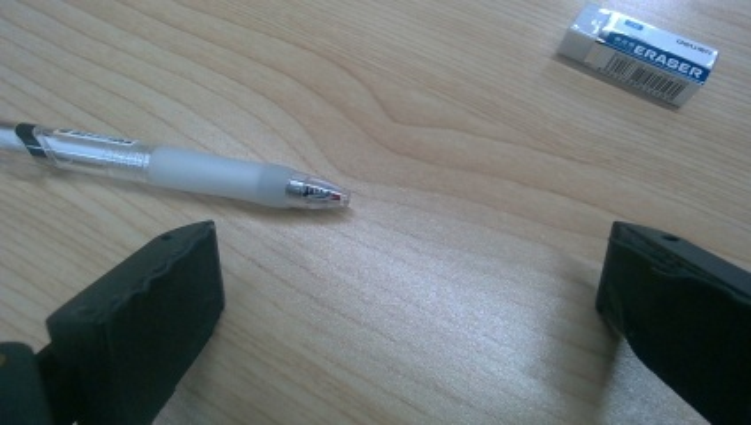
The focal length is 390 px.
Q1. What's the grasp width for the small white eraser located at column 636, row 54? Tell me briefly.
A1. About 1.9 cm.

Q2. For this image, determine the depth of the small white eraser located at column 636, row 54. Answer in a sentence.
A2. It's about 12.0 cm away.

